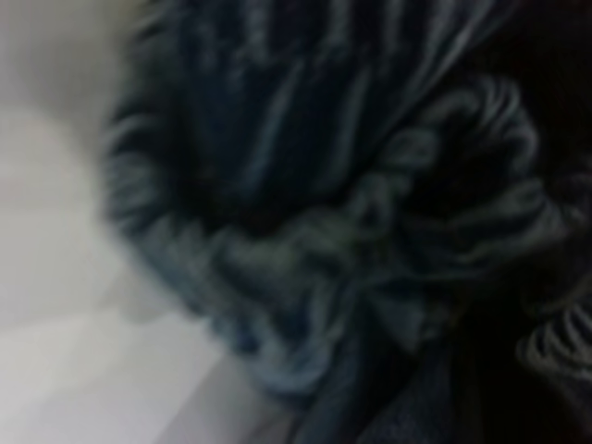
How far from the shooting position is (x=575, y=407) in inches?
3.82
